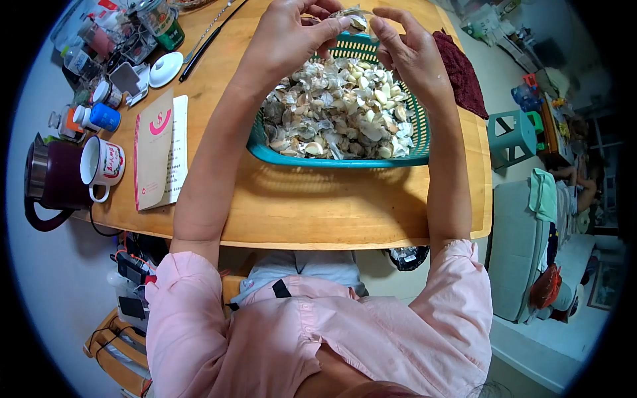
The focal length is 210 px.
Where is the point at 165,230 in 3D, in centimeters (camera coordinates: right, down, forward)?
(-27.2, 6.5, 28.1)

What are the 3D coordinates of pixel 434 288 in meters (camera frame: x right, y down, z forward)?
(0.167, 0.138, 0.240)

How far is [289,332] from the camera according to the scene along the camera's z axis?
240 millimetres

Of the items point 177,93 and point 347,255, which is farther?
point 347,255

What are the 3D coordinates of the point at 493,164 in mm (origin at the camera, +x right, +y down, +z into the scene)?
(1385, -234, 1170)

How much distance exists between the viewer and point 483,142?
0.375 meters

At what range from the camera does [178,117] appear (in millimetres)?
292

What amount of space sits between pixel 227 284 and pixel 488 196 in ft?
2.656

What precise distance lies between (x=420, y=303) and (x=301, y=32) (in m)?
0.355

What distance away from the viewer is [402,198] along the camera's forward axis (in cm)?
34.4

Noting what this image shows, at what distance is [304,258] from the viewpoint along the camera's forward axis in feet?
1.601

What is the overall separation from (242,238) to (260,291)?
7.48 inches

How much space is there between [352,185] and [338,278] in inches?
10.78

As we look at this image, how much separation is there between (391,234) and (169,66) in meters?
0.558

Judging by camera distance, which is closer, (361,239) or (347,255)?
(361,239)

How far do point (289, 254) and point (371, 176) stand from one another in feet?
1.061

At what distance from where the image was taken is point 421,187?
0.347 meters

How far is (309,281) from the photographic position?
1.454 feet

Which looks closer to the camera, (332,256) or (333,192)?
(333,192)

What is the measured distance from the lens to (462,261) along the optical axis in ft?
0.753

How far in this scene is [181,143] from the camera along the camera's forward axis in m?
0.294
